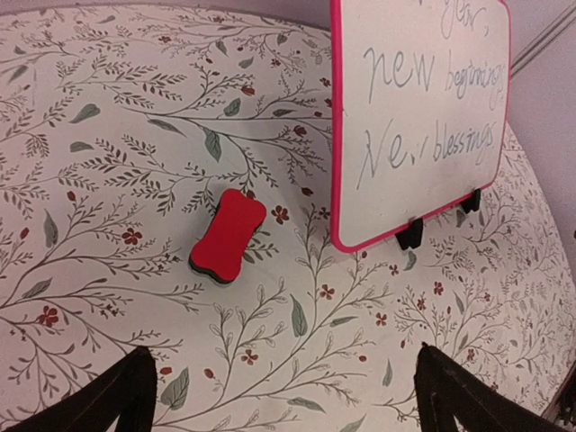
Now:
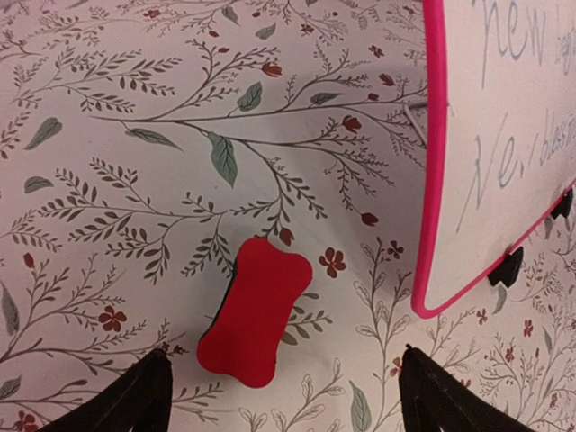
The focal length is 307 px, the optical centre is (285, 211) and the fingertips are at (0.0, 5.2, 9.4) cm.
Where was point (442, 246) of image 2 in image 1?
[346, 196]
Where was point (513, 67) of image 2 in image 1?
[398, 91]
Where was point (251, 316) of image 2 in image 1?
[227, 233]
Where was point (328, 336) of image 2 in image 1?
[276, 261]
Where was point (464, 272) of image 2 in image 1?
[370, 224]
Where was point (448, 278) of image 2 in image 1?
[356, 224]
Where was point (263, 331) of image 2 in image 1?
[233, 243]
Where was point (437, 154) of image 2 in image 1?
[337, 137]
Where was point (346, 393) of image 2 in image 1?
[287, 303]
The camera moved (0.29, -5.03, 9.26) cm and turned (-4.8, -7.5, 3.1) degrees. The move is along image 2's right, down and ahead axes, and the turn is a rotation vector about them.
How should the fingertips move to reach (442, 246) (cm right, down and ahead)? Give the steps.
Match in image 1: (346, 196)
Lens distortion: noticeable, but triangulation still works here
Without the rotation = (346, 196) rotated by (4.8, 7.5, -3.1) degrees = (388, 164)
Shift in y = 164 - 246 = -82 px
Pixels from centre = 164 - 211 = -47 px
Depth = (focal length × move down - pixels from centre × move ahead) / shift = (307 × (-5.03) - (-47) × 9.26) / (-82) = (-1544.21 - (-435.22)) / (-82) = -1108.99 / (-82) = 13.5 cm
Right of the camera ≈ 7.7 cm
Down from the camera ≈ 1.6 cm
From the fingertips = (right, down, depth) - fingertips = (7.7, 1.6, 13.5) - (0.0, 5.2, 9.4) = (7.7, -3.6, 4.1) cm
Is that point where the fingertips would close? no
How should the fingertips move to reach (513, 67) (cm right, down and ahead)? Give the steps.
Match in image 1: (398, 91)
Lens distortion: too large to triangulate
Depth ≈ 10.8 cm
Right of the camera ≈ 11.0 cm
Down from the camera ≈ -7.0 cm
From the fingertips = (right, down, depth) - fingertips = (11.0, -7.0, 10.8) - (0.0, 5.2, 9.4) = (11.0, -12.2, 1.4) cm
Is that point where the fingertips would close? no
